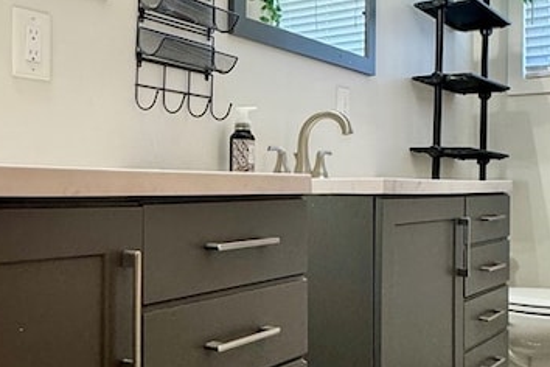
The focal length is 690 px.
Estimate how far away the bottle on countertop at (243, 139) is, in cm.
165.7
